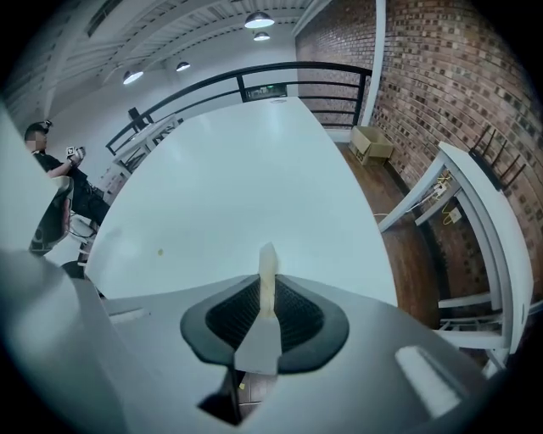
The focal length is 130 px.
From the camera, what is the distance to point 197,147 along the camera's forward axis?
0.891 feet

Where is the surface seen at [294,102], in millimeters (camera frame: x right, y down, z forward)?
(90, -398, 376)

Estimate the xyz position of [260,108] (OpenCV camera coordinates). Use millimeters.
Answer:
(-35, -374, 382)

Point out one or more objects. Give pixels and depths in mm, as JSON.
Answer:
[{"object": "table", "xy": [254, 169], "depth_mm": 185}, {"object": "thin white tissue strip", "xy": [267, 269], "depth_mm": 109}]

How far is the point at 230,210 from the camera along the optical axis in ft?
0.486

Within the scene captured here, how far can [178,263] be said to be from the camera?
0.392 feet

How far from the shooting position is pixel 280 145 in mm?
215

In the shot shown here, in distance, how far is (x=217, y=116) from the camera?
1.330ft

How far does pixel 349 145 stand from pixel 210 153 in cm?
160.5

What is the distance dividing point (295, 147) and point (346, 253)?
182 millimetres

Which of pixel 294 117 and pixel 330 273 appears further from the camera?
pixel 294 117

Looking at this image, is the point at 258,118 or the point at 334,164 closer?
the point at 334,164

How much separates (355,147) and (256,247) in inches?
59.81

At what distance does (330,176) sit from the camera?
15.6cm

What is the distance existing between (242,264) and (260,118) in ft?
1.236

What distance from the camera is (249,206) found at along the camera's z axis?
0.148 m

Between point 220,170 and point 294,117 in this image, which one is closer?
point 220,170

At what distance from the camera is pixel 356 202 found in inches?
5.11
